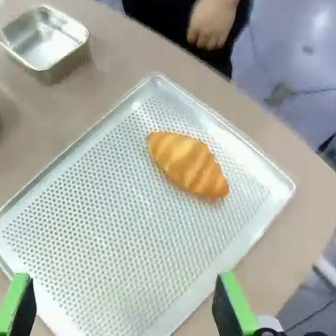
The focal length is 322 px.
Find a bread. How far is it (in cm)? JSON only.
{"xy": [186, 165], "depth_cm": 43.9}
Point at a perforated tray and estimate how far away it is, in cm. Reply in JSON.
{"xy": [106, 264], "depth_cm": 45.1}
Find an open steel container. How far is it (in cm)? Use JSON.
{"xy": [44, 43], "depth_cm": 60.9}
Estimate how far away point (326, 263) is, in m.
1.195
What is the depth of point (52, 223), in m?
0.475
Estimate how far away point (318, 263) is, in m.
1.205
